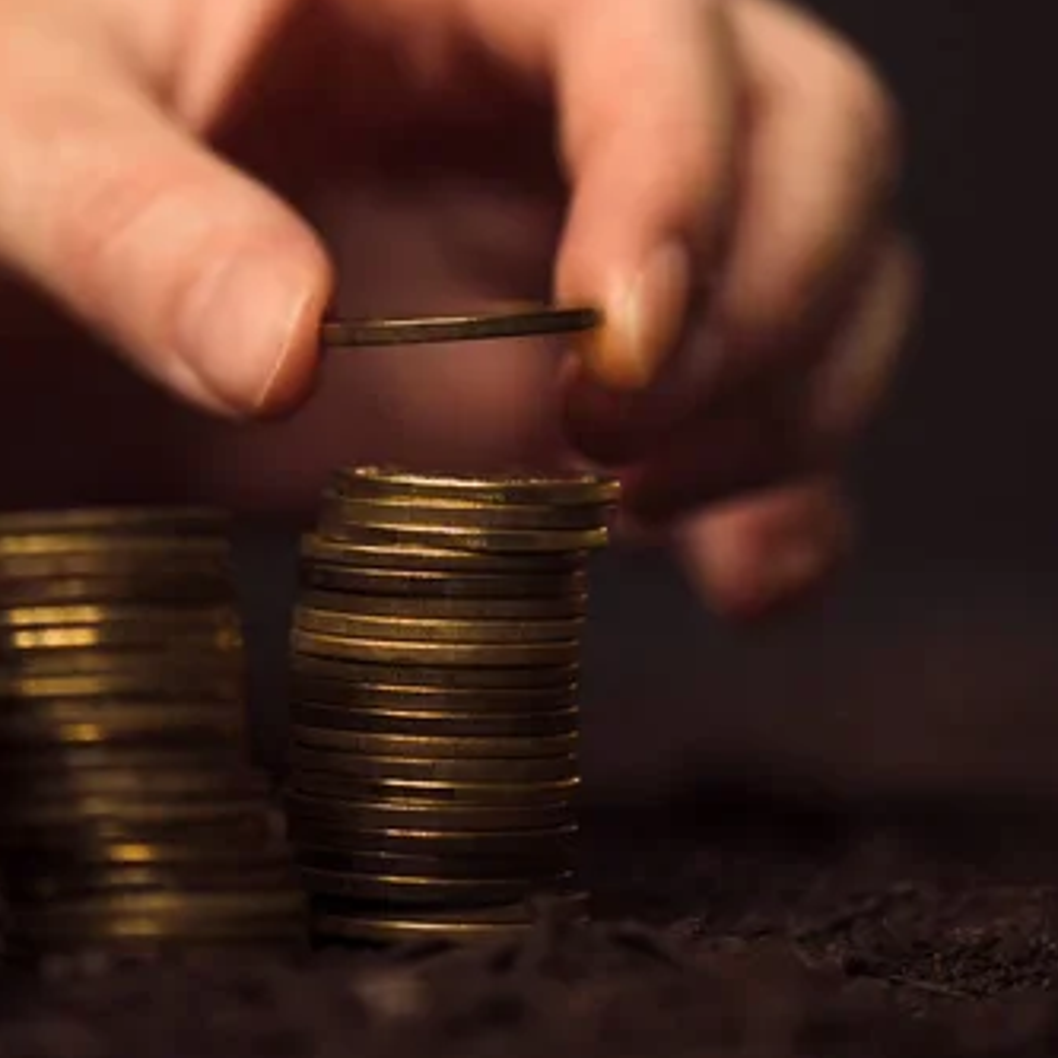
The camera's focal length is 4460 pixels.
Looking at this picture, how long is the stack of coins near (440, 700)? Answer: 3.9 cm
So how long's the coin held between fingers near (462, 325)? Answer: 2.3 cm
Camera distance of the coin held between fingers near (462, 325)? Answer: 36.6 cm
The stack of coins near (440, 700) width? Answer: 2.4 cm
